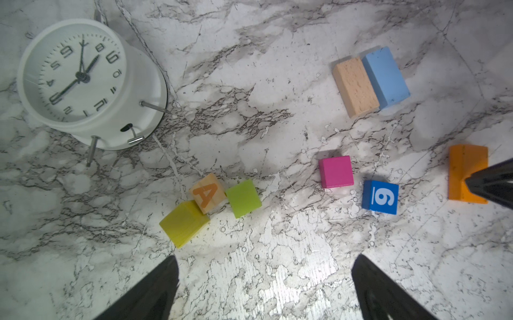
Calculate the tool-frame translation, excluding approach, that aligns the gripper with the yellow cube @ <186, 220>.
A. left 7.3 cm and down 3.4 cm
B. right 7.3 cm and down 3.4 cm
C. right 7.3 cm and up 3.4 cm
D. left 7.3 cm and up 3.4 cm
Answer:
A
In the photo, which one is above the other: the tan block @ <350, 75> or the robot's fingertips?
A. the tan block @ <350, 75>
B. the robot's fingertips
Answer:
A
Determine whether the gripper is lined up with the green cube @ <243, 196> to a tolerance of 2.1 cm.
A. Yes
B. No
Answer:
B
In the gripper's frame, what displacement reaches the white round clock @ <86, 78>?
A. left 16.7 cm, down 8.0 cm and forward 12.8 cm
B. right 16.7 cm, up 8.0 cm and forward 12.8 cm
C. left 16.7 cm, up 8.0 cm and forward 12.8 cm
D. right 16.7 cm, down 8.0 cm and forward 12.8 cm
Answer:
C
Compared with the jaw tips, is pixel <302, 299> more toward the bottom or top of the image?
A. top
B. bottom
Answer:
B
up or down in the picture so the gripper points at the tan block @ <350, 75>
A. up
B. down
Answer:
A
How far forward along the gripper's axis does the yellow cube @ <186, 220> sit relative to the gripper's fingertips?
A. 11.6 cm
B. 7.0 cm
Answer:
B
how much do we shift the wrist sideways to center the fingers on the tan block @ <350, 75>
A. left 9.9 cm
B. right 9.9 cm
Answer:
B
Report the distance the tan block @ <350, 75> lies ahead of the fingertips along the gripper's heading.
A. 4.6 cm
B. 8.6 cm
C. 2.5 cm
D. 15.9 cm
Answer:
D
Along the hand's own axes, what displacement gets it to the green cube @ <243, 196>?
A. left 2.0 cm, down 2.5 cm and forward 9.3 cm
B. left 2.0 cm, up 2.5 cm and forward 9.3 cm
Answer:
A
